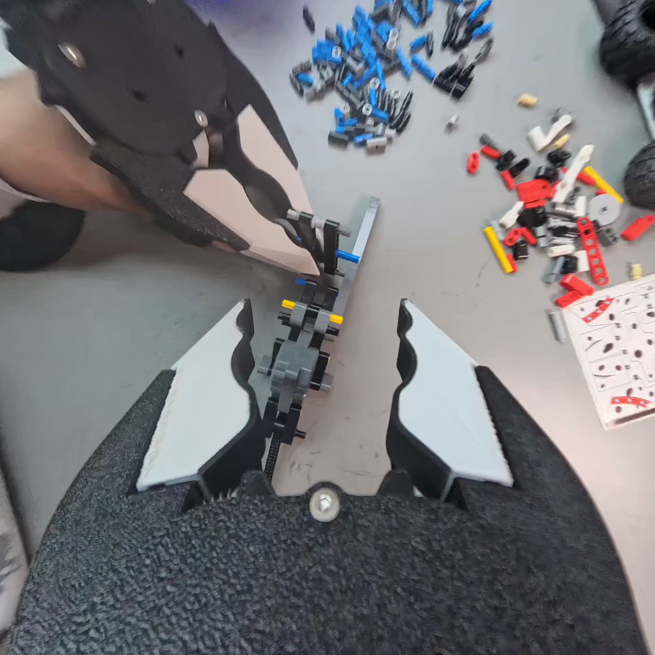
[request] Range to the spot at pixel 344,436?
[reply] around 8.4 inches
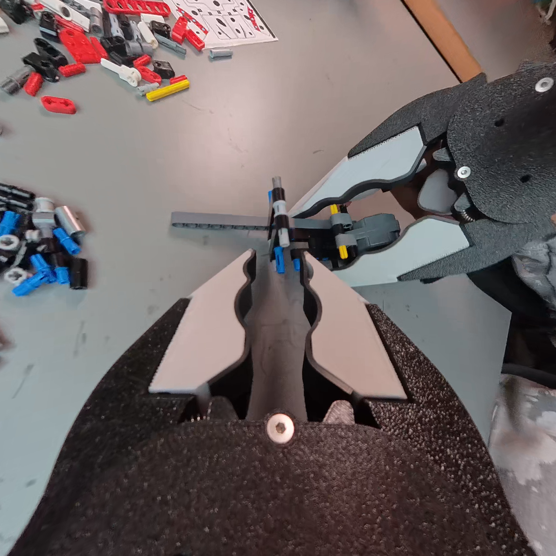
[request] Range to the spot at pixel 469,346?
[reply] around 10.1 inches
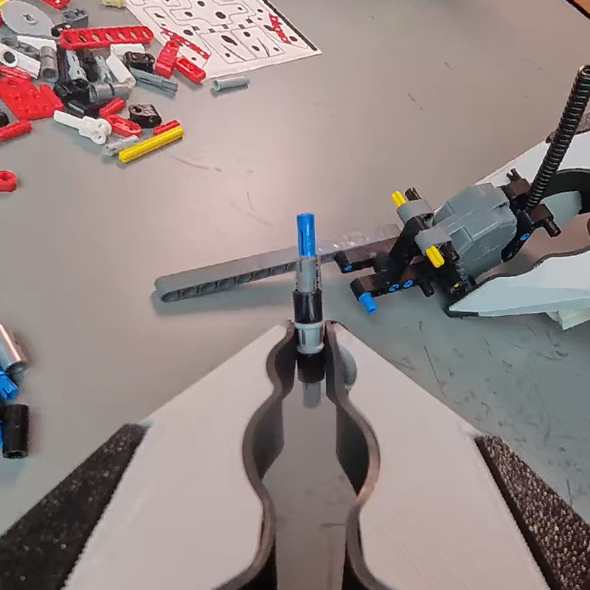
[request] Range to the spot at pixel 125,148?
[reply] around 10.1 inches
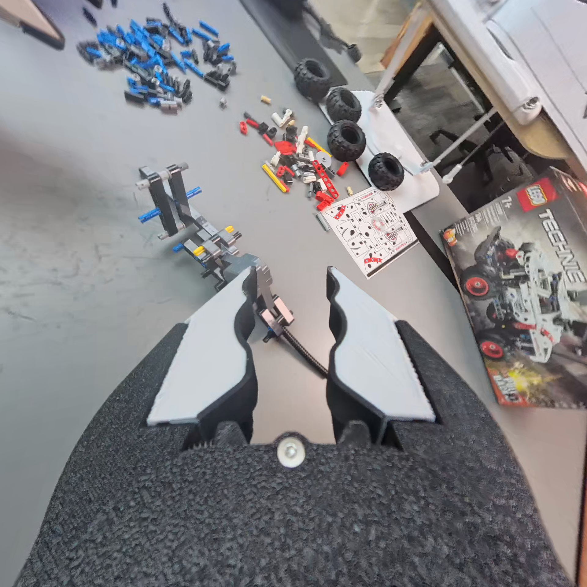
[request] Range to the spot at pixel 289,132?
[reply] around 12.8 inches
